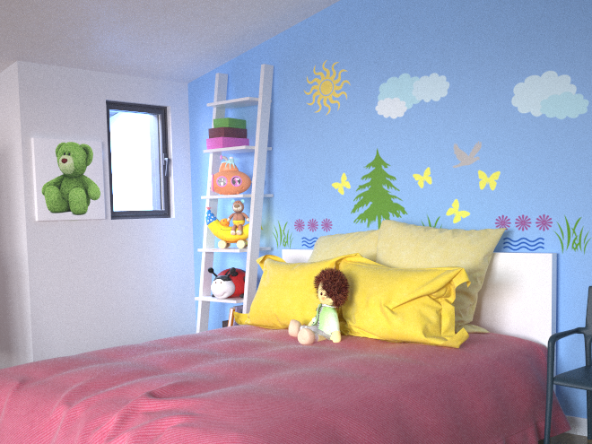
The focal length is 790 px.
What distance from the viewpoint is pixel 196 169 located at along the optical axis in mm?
5052

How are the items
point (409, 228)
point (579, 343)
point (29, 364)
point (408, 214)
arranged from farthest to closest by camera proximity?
point (408, 214) > point (409, 228) > point (579, 343) > point (29, 364)

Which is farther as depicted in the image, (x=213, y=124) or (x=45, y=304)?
(x=213, y=124)

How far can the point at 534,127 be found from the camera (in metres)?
3.66

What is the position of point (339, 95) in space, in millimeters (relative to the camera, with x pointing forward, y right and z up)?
(4333, 229, 672)

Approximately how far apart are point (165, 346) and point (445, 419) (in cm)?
125

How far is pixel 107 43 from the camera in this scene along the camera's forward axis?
13.8 ft

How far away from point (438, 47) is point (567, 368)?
163cm

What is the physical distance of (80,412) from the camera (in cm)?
244

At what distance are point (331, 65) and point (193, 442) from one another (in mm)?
2723

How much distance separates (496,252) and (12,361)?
8.69 ft

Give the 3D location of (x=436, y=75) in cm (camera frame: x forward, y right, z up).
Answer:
(396, 68, 70)

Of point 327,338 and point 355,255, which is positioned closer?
point 327,338

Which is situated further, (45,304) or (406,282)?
(45,304)

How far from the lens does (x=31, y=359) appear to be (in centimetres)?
418

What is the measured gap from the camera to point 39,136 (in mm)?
4235

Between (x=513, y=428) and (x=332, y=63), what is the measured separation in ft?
7.20

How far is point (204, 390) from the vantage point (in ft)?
8.28

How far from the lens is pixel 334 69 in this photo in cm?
435

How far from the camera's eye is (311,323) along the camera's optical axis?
11.6ft

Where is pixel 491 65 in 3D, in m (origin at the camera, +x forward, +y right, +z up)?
(3.78, 0.89, 0.72)

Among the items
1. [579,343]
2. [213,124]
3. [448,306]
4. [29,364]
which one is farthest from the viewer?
[213,124]

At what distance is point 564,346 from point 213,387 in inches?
70.4
